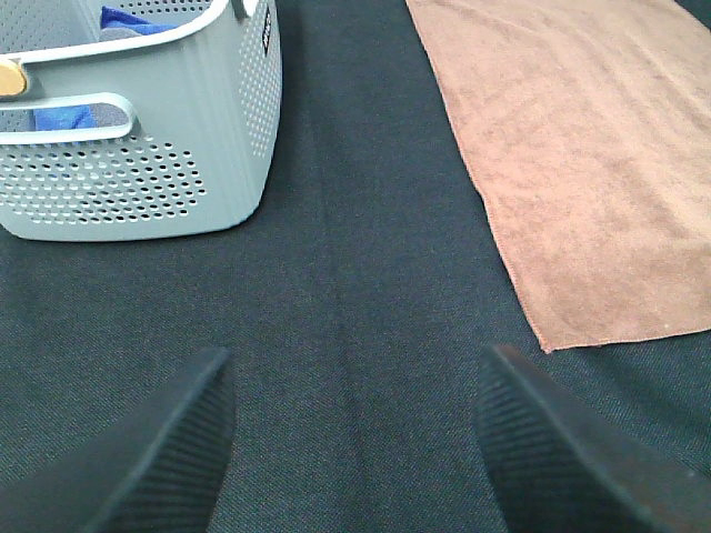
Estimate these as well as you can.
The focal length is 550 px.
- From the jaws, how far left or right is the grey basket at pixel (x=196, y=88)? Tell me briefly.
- 9.6 centimetres to the left, approximately.
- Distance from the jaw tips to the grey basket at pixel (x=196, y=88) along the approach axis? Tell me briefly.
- Roughly 26.0 centimetres.
